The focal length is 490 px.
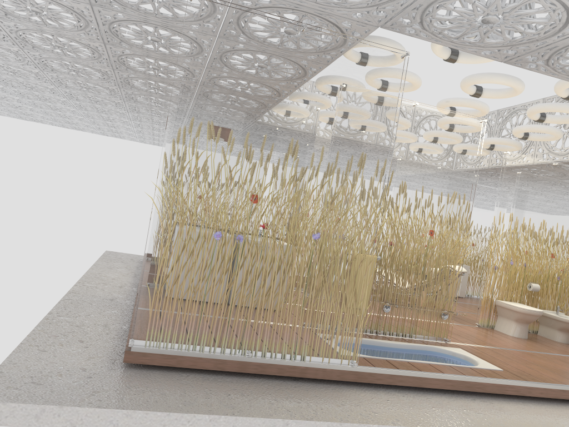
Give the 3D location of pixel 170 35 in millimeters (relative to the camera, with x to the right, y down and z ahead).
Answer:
(-1190, -1866, 5163)

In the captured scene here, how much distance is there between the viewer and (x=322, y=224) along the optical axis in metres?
3.88

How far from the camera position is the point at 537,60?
4230mm

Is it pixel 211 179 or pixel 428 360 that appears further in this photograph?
pixel 428 360

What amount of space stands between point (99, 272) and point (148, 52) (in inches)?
133

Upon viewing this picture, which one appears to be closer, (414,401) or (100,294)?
(414,401)

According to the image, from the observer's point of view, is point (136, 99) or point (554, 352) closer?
point (554, 352)

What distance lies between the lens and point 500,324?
23.5 ft

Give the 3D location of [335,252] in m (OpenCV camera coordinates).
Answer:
(0.40, 0.31, 3.92)

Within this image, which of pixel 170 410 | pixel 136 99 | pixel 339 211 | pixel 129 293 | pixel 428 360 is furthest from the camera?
pixel 136 99

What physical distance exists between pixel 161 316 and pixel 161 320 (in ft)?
0.11

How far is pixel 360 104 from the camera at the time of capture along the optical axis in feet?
12.9

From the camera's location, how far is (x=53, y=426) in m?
2.81

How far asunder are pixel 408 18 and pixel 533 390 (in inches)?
135

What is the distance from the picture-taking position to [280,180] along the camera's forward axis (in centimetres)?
379

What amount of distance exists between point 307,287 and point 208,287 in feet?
2.52

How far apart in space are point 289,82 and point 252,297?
167 centimetres

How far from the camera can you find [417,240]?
18.0 feet

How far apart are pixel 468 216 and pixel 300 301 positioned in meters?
2.74

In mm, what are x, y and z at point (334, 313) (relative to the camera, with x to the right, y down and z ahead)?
(397, 797, 3936)

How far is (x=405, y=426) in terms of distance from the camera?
3378 mm

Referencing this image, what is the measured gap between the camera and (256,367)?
150 inches

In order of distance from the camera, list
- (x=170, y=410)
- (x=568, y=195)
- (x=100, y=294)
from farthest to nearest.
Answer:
(x=568, y=195) → (x=100, y=294) → (x=170, y=410)
